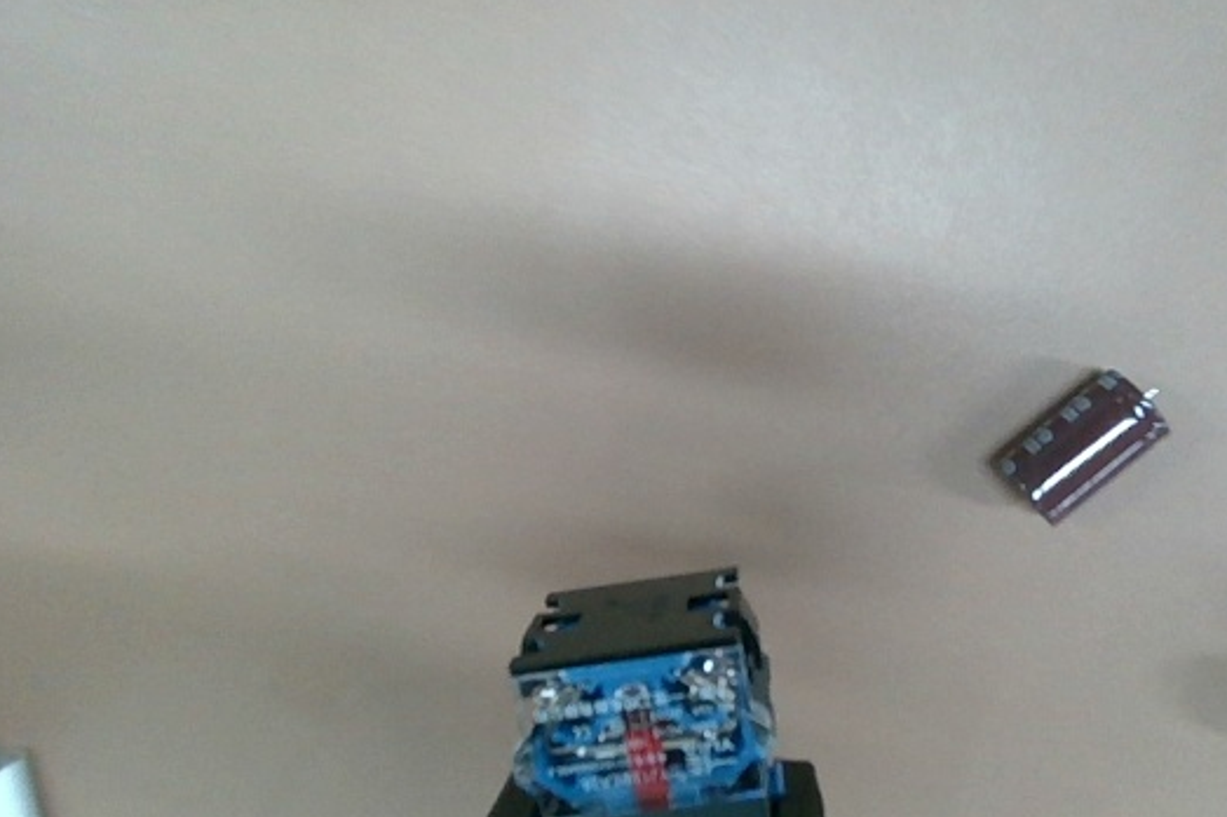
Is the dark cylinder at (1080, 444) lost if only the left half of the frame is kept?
Yes

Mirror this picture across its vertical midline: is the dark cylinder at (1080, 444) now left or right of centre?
Left

